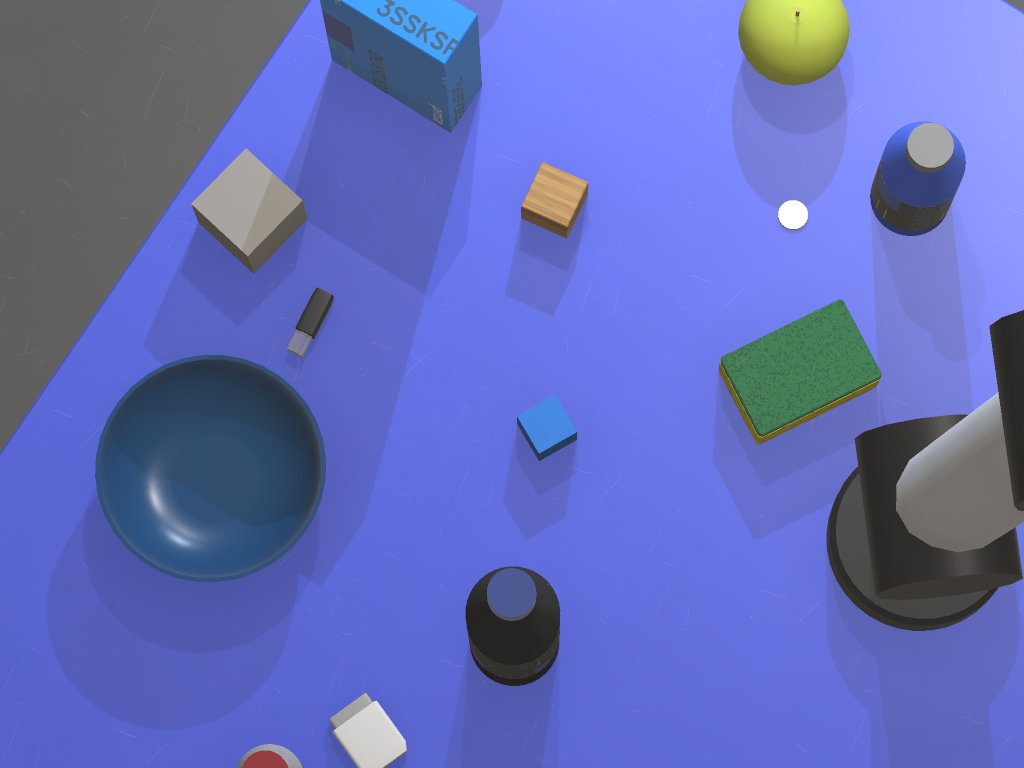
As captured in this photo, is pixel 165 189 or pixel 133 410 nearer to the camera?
pixel 133 410

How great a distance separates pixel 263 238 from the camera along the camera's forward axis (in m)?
2.48

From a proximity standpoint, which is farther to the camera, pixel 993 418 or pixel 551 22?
pixel 551 22

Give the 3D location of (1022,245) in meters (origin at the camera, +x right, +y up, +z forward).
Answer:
(0.347, 0.094, 2.532)

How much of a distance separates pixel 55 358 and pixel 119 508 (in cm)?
101.0

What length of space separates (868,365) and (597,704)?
289 mm

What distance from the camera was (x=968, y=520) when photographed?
2226mm

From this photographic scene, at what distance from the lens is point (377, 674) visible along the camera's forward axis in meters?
2.48

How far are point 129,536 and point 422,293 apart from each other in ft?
0.85

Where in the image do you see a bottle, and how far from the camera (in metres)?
[513, 625], 2.289 metres

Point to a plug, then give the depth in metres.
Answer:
(368,734), 2.460 metres

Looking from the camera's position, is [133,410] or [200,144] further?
[200,144]

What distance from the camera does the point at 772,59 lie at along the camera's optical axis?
8.210 ft

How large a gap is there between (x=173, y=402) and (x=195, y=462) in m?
0.04

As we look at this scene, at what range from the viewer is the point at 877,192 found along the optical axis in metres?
2.50

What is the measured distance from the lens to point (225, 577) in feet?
8.03

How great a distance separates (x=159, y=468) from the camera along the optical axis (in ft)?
8.21

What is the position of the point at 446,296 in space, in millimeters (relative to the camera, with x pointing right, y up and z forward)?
(-45, 59, 2529)

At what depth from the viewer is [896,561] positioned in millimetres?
2325
